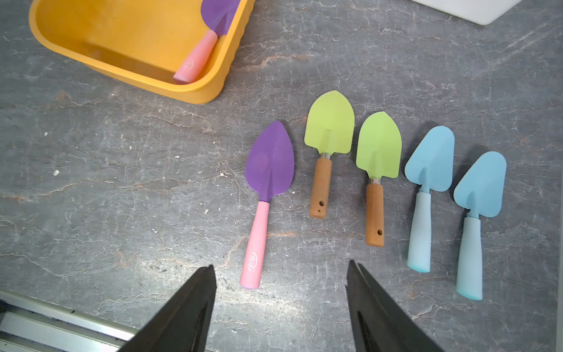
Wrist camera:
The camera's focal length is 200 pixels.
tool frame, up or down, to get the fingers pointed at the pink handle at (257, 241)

Down.

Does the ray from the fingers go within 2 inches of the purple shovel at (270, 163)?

Yes.

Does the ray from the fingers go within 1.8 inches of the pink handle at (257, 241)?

No.

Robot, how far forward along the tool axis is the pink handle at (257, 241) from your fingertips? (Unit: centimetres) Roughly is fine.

13 centimetres.

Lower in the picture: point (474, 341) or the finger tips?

Point (474, 341).

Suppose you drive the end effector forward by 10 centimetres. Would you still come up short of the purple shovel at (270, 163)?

Yes.

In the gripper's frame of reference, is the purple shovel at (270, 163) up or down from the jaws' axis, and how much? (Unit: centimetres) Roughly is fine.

Down 3 centimetres.

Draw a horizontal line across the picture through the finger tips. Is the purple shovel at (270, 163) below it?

No.

